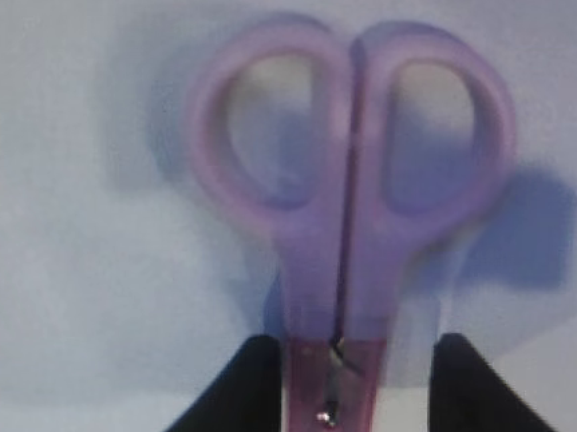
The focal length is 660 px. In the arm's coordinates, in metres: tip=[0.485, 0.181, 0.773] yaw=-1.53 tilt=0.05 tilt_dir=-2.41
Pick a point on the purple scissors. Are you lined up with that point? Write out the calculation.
Purple scissors: pixel (346, 244)
Going straight down, the gripper lands at: (356, 366)
Gap right in the image ≈ -0.002 m
Gap up in the image ≈ 0.025 m
Image right, in the arm's axes = (cos(yaw), sin(yaw)) = (cos(-1.53), sin(-1.53)) = (0.041, -0.999)
Image up, in the arm's axes = (-sin(yaw), cos(yaw)) = (0.999, 0.041)
Move = gap right × image right + gap up × image up = -0.002 × (0.041, -0.999) + 0.025 × (0.999, 0.041) = (0.025, 0.003) m
New position = tip + move = (0.485, 0.181) + (0.025, 0.003) = (0.510, 0.184) m
Distance to move = √(0.025² + 0.003²) = 0.025 m
Lined up (within 0.02 m)? 0.025 ≥ 0.02, so no
